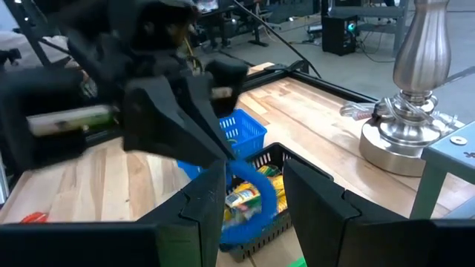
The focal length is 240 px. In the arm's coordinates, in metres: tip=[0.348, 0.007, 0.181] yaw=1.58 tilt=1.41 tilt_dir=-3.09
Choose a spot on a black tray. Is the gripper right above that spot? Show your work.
Black tray: pixel (276, 153)
Where the gripper would land: below the picture
Error right in the picture: about 0.015 m
Error up in the picture: about 0.217 m
Picture right, in the arm's axes = (cos(yaw), sin(yaw)) = (cos(1.58), sin(1.58)) = (-0.009, 1.000)
Picture up, in the arm's axes = (-sin(yaw), cos(yaw)) = (-1.000, -0.009)
Move = error right * picture right + error up * picture up = 0.015 * (-0.009, 1.000) + 0.217 * (-1.000, -0.009) = (-0.217, 0.013) m
Goal = tip + move = (0.348, 0.007) + (-0.217, 0.013) = (0.131, 0.020) m
Length of the move = sqrt((-0.217)^2 + 0.013^2) = 0.217 m
Lined up (within 0.02 m)? 0.217 >= 0.02, so no
